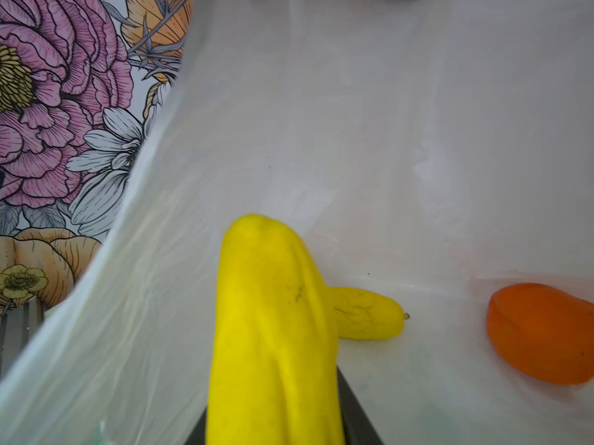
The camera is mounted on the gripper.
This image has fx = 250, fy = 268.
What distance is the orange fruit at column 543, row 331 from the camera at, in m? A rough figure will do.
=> 0.21 m
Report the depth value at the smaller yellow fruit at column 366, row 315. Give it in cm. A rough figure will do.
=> 26 cm
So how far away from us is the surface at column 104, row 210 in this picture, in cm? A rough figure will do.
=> 44 cm
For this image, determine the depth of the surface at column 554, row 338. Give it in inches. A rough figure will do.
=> 8 in
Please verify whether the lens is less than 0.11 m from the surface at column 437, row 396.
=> no
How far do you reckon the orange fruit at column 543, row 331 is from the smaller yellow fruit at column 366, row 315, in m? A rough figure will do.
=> 0.14 m
